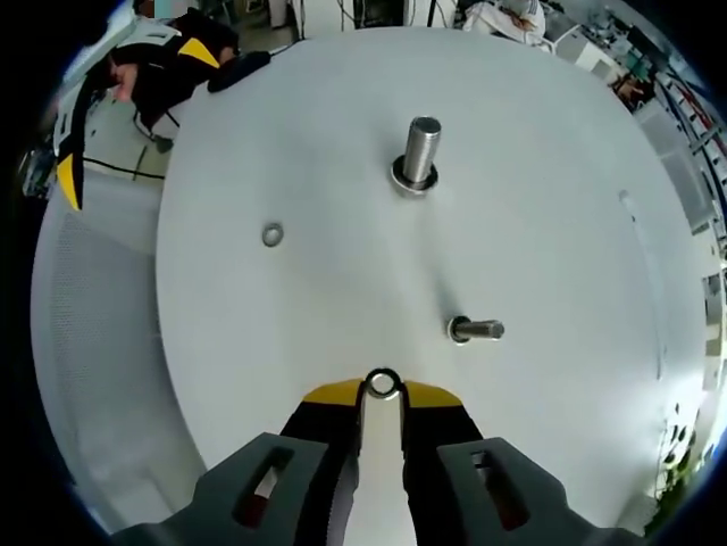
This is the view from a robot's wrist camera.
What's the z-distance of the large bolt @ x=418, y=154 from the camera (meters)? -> 0.135 m
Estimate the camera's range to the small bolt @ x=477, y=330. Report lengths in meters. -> 0.119 m
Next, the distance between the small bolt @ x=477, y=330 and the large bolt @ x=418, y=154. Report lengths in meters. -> 0.110 m
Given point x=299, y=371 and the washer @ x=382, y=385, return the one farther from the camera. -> Point x=299, y=371
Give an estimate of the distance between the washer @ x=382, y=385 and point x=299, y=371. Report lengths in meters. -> 0.067 m
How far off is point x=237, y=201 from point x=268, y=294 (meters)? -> 0.092 m
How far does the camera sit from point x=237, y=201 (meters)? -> 0.184 m
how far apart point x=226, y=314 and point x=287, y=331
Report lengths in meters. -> 0.056 m
